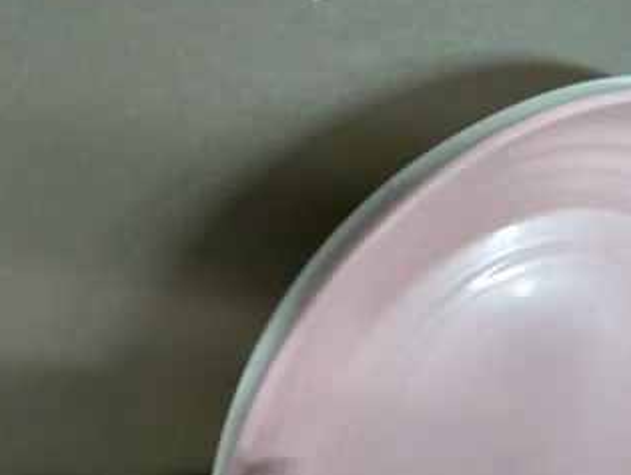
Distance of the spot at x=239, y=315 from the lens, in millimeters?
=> About 173 mm from the camera.
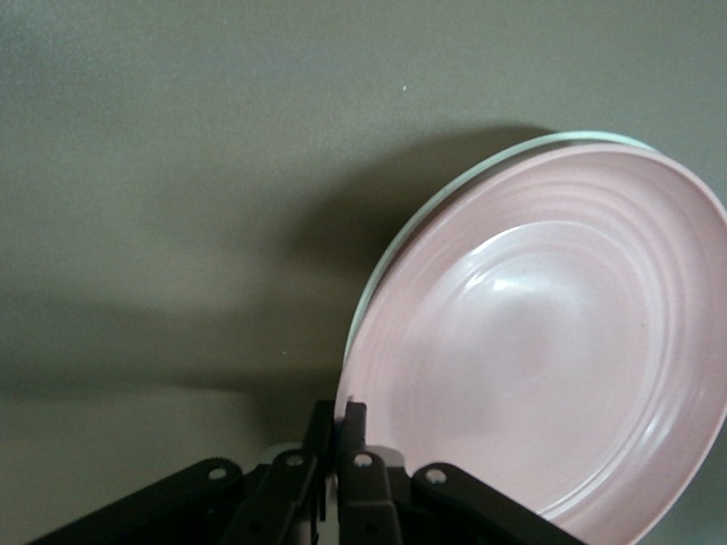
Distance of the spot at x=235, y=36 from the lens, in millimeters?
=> About 144 mm from the camera.
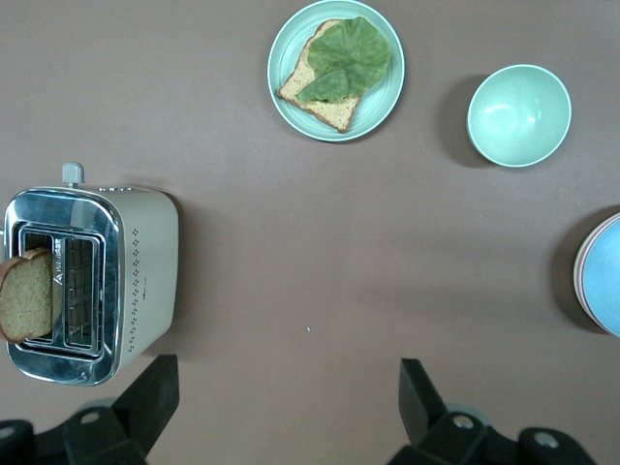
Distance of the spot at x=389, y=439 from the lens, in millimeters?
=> About 635 mm from the camera.
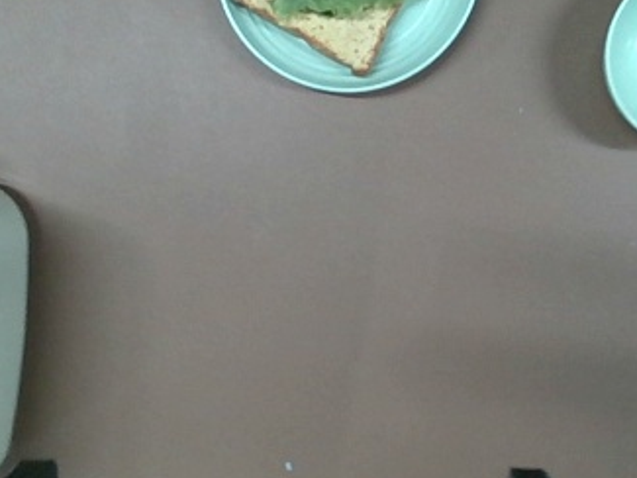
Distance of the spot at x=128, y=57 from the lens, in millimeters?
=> About 595 mm from the camera.
